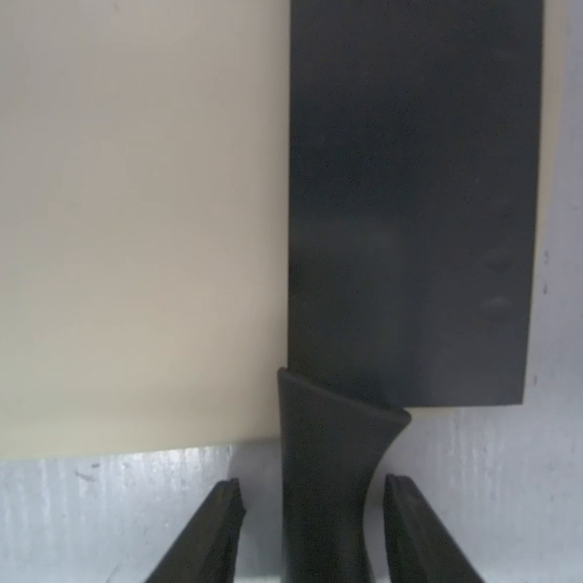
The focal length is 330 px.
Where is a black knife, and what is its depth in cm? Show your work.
Location: (415, 202)
Edge pixels: (288, 287), (530, 295)
Apparent size = √((530 − 288)² + (295 − 287)²) = 242 px
True size ≈ 6.8 cm
Distance from the camera = focal length × true size / apparent size = 330 × 6.8 / 242 = 9.3 cm
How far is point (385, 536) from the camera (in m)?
0.088
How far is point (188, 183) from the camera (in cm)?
8.8
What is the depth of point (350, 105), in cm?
8.6
